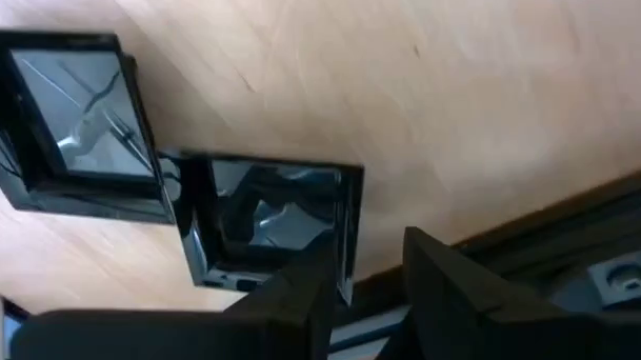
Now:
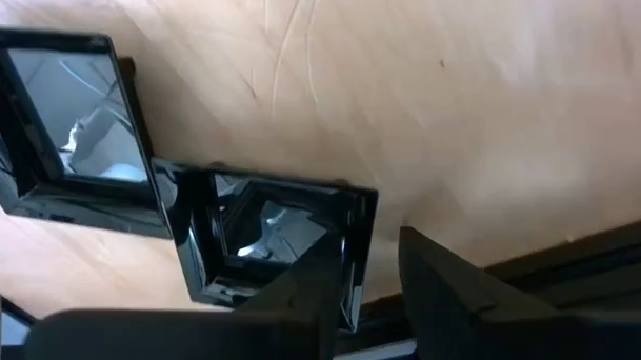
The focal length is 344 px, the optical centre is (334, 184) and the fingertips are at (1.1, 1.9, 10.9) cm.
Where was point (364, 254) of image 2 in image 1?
[355, 233]
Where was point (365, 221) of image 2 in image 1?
[353, 198]
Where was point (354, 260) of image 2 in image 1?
[346, 236]
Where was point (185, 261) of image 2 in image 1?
[188, 247]
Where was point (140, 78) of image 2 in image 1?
[142, 74]
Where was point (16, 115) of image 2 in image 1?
[22, 115]
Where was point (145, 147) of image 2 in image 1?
[150, 139]
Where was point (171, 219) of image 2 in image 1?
[174, 206]
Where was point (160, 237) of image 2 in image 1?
[163, 225]
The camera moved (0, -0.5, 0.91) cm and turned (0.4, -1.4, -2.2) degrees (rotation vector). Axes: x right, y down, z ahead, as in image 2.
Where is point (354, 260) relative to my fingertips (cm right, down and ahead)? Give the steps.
Same point in image 1: (346, 236)
Lens distortion: small
With the camera's turn undone = (346, 236) rotated by (-0.4, 1.4, 2.2) degrees = (352, 239)
Disparity in y = 239 − 260 = -21 px
Pixels from centre = 239 − 184 = 55 px
Depth = (focal length × move down − pixels from centre × move ahead) / disparity = (344 × (-0.5) − 55 × 0.91) / (-21) = (-172 − 50.05) / (-21) = -222.05 / (-21) = 10.6 cm
Right of the camera = (x − centre x) × depth / focal length = (354 − 334) × 10.6 / 344 = 0.6 cm
Down from the camera = (y − centre y) × depth / focal length = (260 − 184) × 10.6 / 344 = 2.3 cm
Offset = (right, down, depth) − fingertips = (0.6, 2.3, 10.6) − (1.1, 1.9, 10.9) = (-0.5, 0.4, -0.3) cm
Is that point where the fingertips would close? yes
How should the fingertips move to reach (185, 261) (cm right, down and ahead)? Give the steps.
Same point in image 1: (188, 247)
Lens distortion: small
With the camera's turn undone = (188, 247) rotated by (-0.4, 1.4, 2.2) degrees = (195, 243)
Disparity in y = 243 − 261 = -18 px
Pixels from centre = 243 − 184 = 59 px
Depth = (focal length × move down − pixels from centre × move ahead) / disparity = (344 × (-0.5) − 59 × 0.91) / (-18) = (-172 − 53.69) / (-18) = -225.69 / (-18) = 12.5 cm
Right of the camera = (x − centre x) × depth / focal length = (185 − 334) × 12.5 / 344 = -5.4 cm
Down from the camera = (y − centre y) × depth / focal length = (261 − 184) × 12.5 / 344 = 2.8 cm
Offset = (right, down, depth) − fingertips = (-5.4, 2.8, 12.5) − (1.1, 1.9, 10.9) = (-6.5, 0.9, 1.6) cm
Is that point where the fingertips would close? no
